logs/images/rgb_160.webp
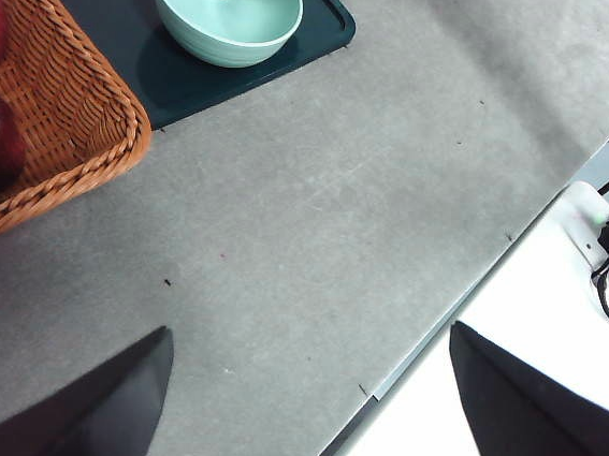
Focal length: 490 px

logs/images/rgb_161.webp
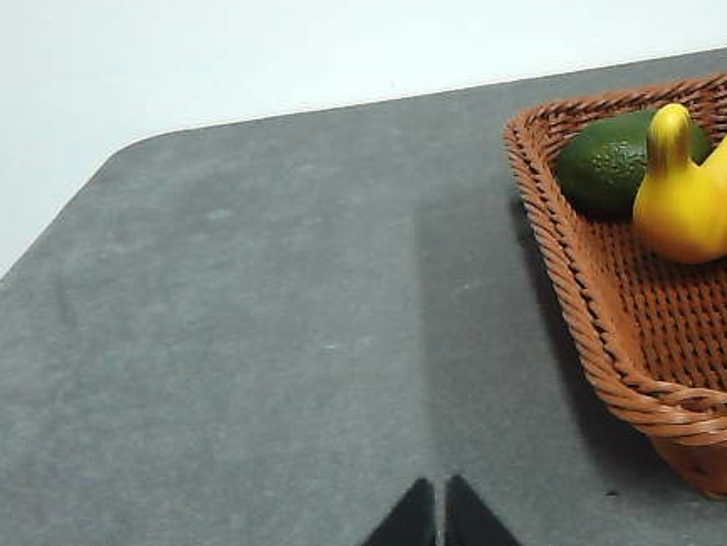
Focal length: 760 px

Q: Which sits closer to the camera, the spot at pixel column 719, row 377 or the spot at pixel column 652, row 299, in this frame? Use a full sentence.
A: Of the two, the spot at pixel column 719, row 377 and the spot at pixel column 652, row 299, the one nearest the camera is the spot at pixel column 719, row 377.
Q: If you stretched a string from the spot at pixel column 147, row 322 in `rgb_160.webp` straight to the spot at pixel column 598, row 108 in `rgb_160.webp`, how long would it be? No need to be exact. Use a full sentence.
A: The direct distance between the spot at pixel column 147, row 322 in `rgb_160.webp` and the spot at pixel column 598, row 108 in `rgb_160.webp` works out to 23 in.
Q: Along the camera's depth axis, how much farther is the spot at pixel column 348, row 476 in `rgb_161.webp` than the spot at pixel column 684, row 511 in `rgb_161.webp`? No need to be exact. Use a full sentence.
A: The camera's distance to the spot at pixel column 348, row 476 in `rgb_161.webp` is greater than its distance to the spot at pixel column 684, row 511 in `rgb_161.webp` by 2 in.
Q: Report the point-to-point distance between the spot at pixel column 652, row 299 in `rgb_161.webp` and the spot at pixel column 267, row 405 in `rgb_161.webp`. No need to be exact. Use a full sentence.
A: The distance of the spot at pixel column 652, row 299 in `rgb_161.webp` from the spot at pixel column 267, row 405 in `rgb_161.webp` is about 7 in.
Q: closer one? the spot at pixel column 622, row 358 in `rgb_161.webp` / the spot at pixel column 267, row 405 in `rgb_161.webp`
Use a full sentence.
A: Looking at the spot at pixel column 622, row 358 in `rgb_161.webp` and the spot at pixel column 267, row 405 in `rgb_161.webp`, the camera sits closer to the spot at pixel column 622, row 358 in `rgb_161.webp`.
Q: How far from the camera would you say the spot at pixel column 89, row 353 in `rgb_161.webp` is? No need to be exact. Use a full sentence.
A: Along the camera's viewing axis, the spot at pixel column 89, row 353 in `rgb_161.webp` is 17 in out.
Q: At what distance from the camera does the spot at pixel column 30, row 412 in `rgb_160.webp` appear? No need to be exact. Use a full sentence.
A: The range from the camera to the spot at pixel column 30, row 412 in `rgb_160.webp` is 3 in.
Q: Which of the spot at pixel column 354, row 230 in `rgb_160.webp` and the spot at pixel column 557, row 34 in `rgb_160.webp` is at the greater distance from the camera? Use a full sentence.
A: Of the spot at pixel column 354, row 230 in `rgb_160.webp` and the spot at pixel column 557, row 34 in `rgb_160.webp`, the one farther from the camera is the spot at pixel column 557, row 34 in `rgb_160.webp`.
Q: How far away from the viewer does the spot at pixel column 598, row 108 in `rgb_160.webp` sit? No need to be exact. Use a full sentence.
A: The scene depth at the spot at pixel column 598, row 108 in `rgb_160.webp` is 24 in.
